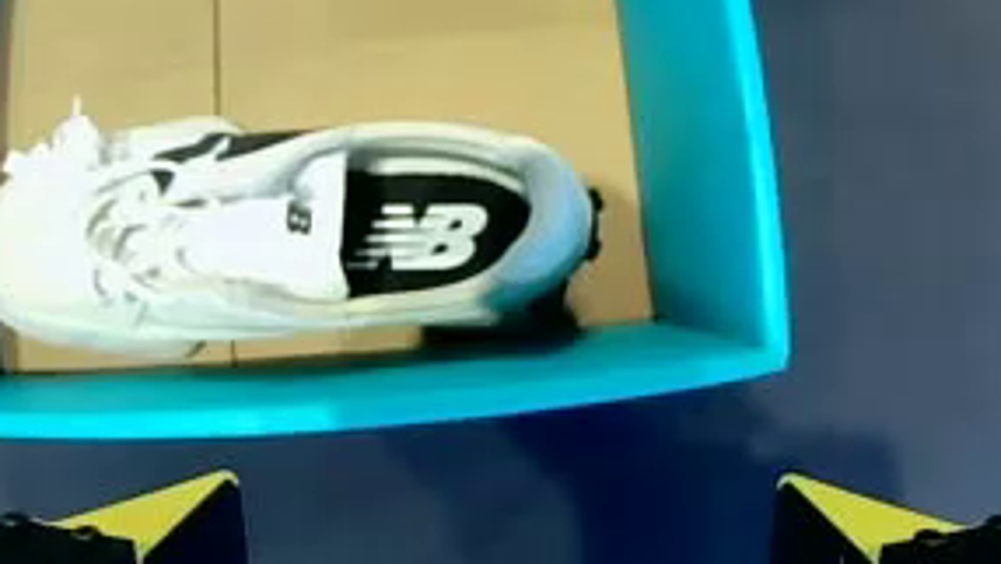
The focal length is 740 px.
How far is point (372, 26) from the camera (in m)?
0.362
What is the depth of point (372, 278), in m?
0.308
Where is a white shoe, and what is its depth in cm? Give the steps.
Location: (288, 232)
Endpoints: (281, 336), (285, 133)
Size in the image = √((285 − 281)² + (336 − 133)²) = 203 px
Real size ≈ 7.4 cm
Distance from the camera = focal length × real size ÷ size in the image = 740 × 7.4 ÷ 203 = 27.0 cm
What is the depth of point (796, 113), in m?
0.381
